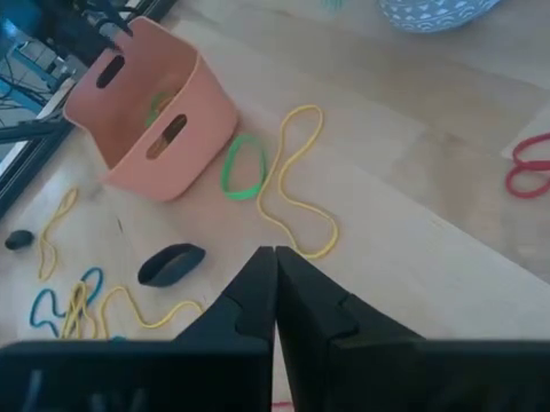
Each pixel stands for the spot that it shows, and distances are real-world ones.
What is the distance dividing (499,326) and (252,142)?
0.23 meters

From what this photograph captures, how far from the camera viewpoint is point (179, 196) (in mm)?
359

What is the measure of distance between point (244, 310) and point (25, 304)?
47.3 cm

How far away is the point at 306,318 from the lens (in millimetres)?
78

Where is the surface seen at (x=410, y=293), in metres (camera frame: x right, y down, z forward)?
(0.075, 0.049, 0.215)

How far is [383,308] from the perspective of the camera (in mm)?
219

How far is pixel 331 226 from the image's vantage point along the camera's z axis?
0.849 feet

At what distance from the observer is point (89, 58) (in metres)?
0.39

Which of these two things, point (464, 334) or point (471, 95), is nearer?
point (464, 334)

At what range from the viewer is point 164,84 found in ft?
1.50

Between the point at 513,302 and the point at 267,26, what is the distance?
13.64 inches

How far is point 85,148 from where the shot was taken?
1.692ft

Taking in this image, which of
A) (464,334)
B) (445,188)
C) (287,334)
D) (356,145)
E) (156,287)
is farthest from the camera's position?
(156,287)

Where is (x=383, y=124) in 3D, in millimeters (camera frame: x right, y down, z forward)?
(76, -59, 274)

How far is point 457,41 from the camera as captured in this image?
0.27 m

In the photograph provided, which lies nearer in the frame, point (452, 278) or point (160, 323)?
point (452, 278)

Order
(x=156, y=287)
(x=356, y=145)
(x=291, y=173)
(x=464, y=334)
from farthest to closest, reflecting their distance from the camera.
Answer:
(x=156, y=287) > (x=291, y=173) > (x=356, y=145) > (x=464, y=334)

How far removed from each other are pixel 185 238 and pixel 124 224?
9.9 centimetres

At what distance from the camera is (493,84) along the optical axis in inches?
9.62

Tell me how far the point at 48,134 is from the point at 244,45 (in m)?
0.36

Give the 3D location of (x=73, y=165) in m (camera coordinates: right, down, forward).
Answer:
(-0.291, -0.059, 0.512)

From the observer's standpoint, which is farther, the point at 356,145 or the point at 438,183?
the point at 356,145

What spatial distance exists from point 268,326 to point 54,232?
49.0cm
